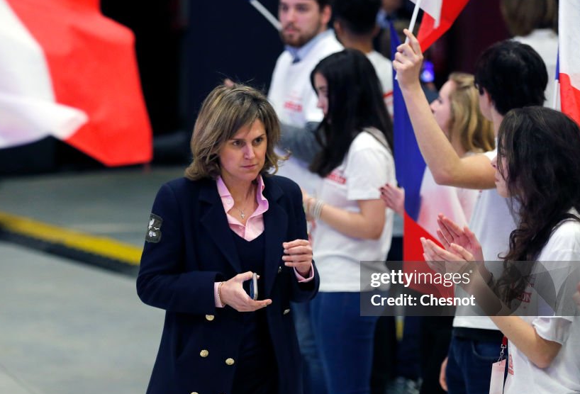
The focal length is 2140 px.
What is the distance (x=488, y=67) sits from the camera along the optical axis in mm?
7682

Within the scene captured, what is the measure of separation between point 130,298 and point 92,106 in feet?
24.1

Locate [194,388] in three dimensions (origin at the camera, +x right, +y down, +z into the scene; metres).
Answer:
(-0.29, 0.59, 6.59)

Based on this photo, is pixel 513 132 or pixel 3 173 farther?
pixel 3 173

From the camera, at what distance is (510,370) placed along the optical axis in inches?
258

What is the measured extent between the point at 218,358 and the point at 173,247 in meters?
0.39

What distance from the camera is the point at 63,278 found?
60.4ft

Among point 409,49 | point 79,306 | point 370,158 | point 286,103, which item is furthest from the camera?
point 79,306

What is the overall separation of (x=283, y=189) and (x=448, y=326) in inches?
85.0

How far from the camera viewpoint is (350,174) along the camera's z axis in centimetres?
904

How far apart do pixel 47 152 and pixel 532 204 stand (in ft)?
81.9

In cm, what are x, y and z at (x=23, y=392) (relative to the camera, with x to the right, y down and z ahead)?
(-153, 112, 1228)

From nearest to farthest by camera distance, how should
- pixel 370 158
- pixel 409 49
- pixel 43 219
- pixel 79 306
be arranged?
pixel 409 49 < pixel 370 158 < pixel 79 306 < pixel 43 219

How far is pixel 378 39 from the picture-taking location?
60.5 ft

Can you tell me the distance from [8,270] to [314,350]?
31.0 feet

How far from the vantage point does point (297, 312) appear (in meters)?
9.97

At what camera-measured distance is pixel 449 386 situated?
25.4 ft

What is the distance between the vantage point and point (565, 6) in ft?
25.8

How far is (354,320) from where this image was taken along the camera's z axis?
8959mm

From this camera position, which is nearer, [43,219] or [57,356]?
[57,356]

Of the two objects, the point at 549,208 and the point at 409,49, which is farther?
the point at 409,49

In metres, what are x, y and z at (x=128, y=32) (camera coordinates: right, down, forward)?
(-0.78, -0.80, 10.35)

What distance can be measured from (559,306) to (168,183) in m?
1.40
